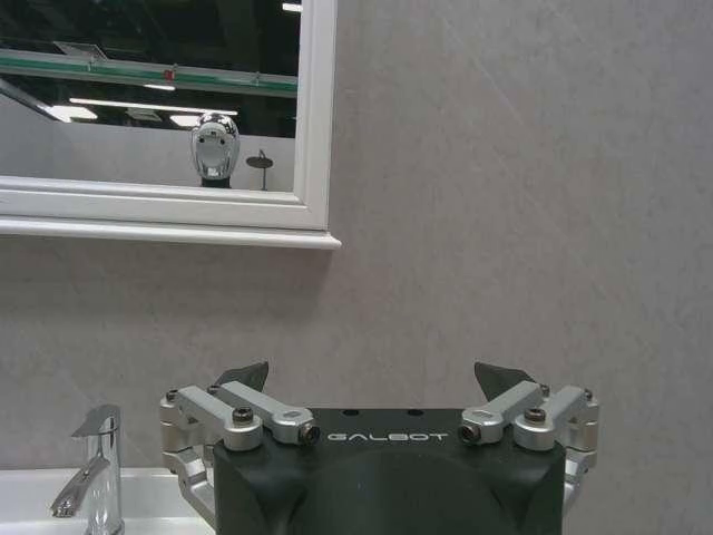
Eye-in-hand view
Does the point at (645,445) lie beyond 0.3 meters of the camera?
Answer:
yes
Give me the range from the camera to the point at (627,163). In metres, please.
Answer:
0.71 meters
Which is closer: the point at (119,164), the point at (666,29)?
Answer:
the point at (119,164)
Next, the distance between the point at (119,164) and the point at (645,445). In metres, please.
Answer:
0.96 meters
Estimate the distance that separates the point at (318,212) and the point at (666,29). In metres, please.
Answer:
0.65 meters
